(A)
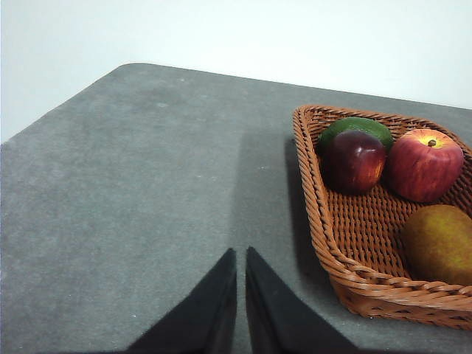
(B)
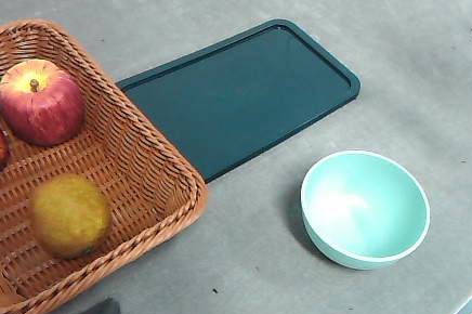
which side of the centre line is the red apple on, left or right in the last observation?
left
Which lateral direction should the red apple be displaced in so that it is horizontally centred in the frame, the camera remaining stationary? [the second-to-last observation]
left
